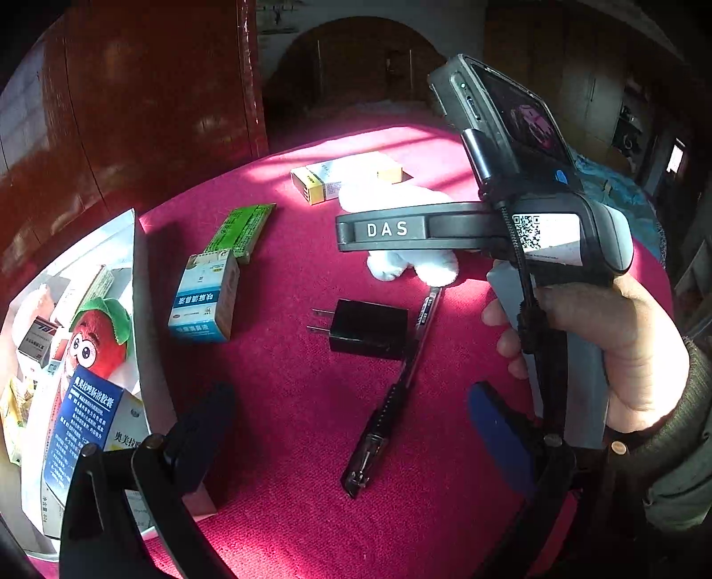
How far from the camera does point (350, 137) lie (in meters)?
0.410

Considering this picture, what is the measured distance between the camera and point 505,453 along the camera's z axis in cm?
7.1

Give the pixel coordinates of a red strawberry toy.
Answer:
(96, 343)

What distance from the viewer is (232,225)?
0.228 meters

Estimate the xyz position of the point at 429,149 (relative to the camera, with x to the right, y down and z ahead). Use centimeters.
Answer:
(12.3, -24.5, 38.3)

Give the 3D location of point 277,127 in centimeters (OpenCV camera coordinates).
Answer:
(-40.2, -91.9, 120.1)

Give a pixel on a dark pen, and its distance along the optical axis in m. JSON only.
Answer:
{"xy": [392, 392], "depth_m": 0.139}

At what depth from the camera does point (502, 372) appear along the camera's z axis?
0.484 feet

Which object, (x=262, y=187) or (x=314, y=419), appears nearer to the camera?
(x=314, y=419)

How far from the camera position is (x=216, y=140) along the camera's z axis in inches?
11.78

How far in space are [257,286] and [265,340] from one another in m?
0.048

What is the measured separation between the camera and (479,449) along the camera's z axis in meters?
0.119

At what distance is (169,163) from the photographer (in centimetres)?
27.3

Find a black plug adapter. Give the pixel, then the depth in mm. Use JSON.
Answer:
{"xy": [367, 328], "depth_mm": 149}

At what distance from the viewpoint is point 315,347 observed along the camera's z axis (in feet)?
0.532

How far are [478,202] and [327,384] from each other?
0.118 metres

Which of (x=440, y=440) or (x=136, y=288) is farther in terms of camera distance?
(x=136, y=288)

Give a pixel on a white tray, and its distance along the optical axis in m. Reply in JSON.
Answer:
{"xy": [141, 311], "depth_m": 0.146}

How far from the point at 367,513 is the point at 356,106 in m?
1.946

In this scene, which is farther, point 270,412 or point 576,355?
point 270,412

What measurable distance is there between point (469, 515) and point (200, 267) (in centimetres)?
22.7

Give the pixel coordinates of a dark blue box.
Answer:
(82,427)

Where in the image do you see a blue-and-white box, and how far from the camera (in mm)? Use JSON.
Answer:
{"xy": [205, 298], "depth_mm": 155}
